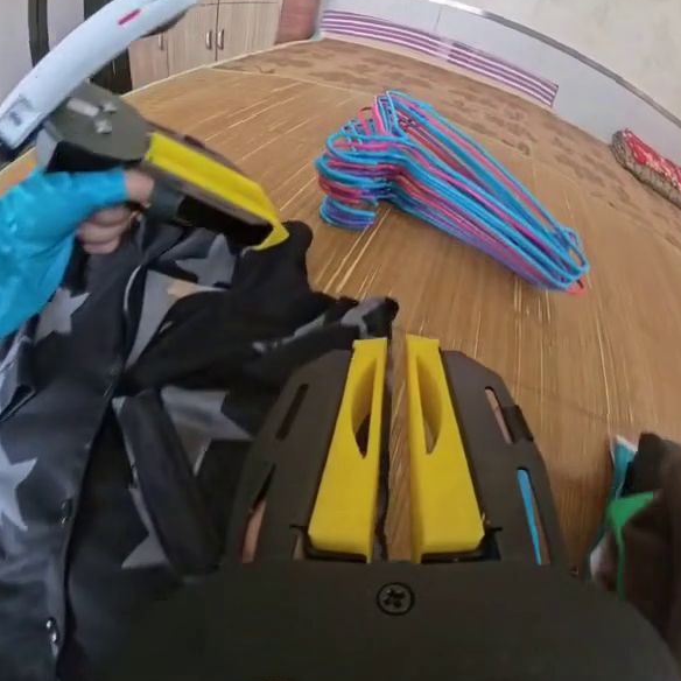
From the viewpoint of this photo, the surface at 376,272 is 373 millimetres away.
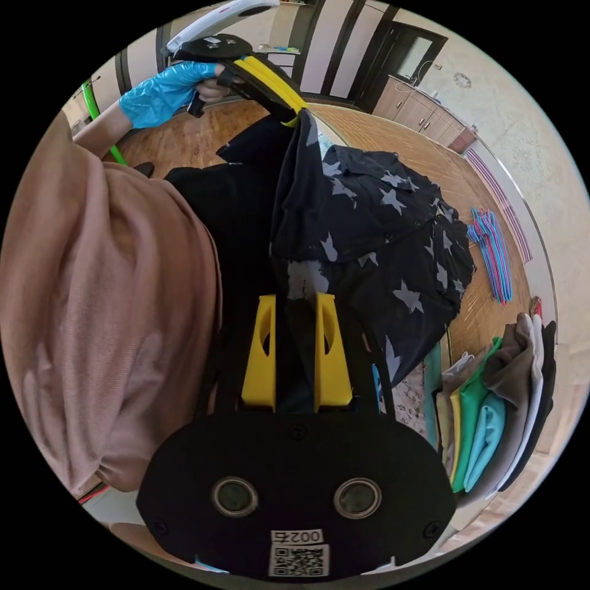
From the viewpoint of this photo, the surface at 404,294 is 305 millimetres away.
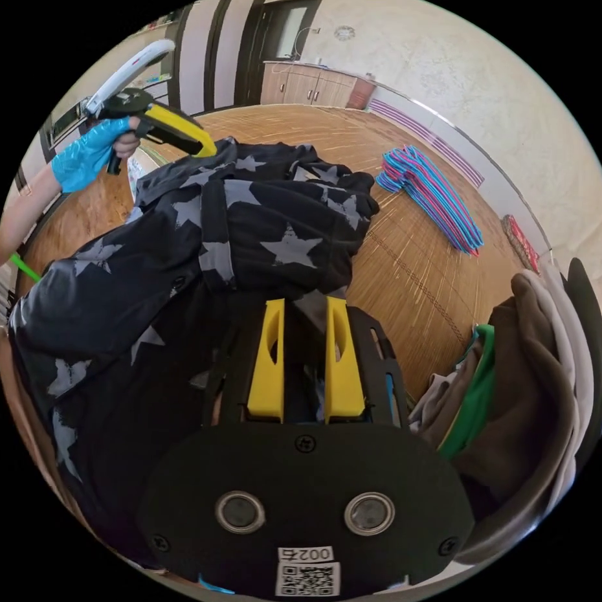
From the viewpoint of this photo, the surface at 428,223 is 410 millimetres away.
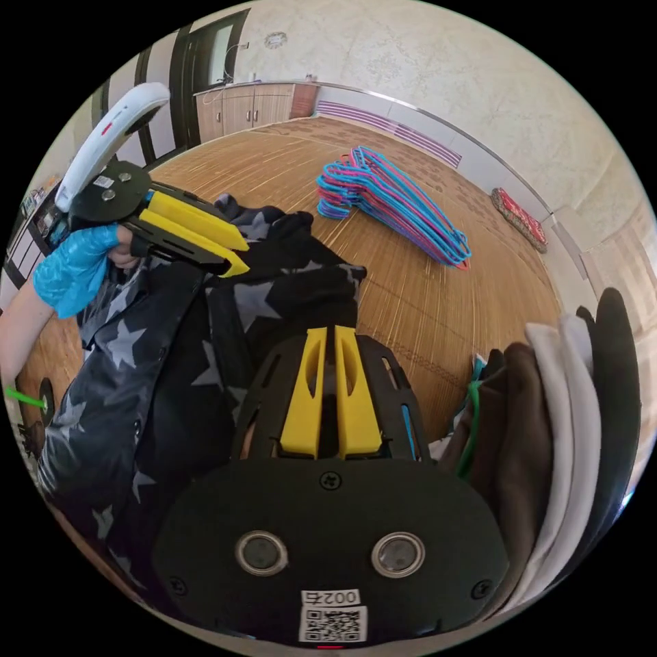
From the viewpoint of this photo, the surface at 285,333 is 241 millimetres away.
